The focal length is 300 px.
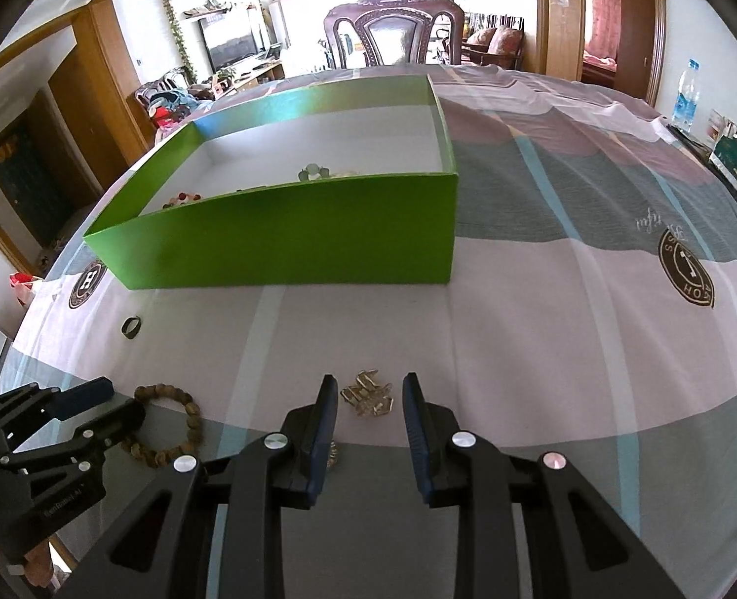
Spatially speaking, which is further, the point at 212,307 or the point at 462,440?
the point at 212,307

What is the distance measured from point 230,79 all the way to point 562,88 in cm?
397.0

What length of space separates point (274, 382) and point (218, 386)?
0.037 metres

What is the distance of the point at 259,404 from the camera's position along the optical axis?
0.480ft

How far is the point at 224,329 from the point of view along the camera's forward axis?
0.584ft

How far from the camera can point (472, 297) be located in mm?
167

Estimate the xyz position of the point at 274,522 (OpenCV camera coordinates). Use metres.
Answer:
(-0.020, 0.048, 0.050)

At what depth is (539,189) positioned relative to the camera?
0.713 ft

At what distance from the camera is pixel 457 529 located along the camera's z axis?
98mm

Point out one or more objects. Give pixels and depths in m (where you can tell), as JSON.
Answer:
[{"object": "box", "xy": [285, 242], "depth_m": 0.157}, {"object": "wooden chair", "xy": [391, 30]}, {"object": "water bottle", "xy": [686, 101]}]

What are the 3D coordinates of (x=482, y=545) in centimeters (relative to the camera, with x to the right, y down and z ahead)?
(2.2, 4.7, 4.1)

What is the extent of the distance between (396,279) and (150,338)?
18.3 cm

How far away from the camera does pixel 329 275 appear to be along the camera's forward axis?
0.583ft

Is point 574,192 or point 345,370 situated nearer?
point 345,370

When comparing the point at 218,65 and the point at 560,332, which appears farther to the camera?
the point at 218,65

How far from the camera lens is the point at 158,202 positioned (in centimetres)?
24.9

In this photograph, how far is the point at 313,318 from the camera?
174 mm

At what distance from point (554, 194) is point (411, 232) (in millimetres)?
163
